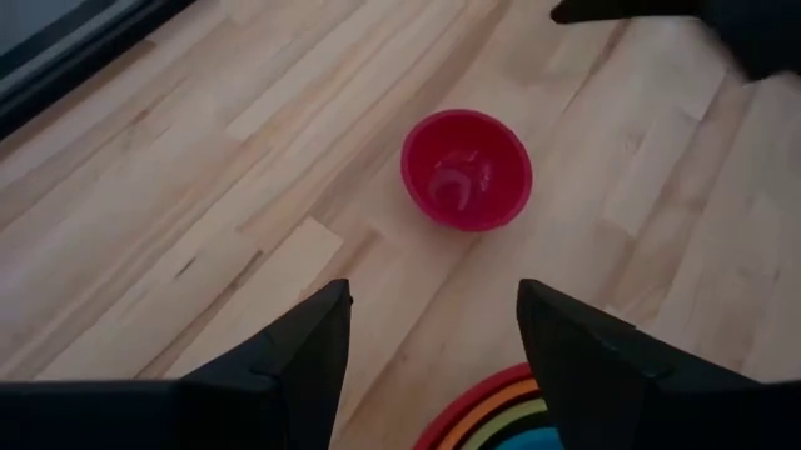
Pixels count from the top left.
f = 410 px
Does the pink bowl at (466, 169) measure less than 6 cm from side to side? No
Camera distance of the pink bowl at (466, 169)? 39.3 cm
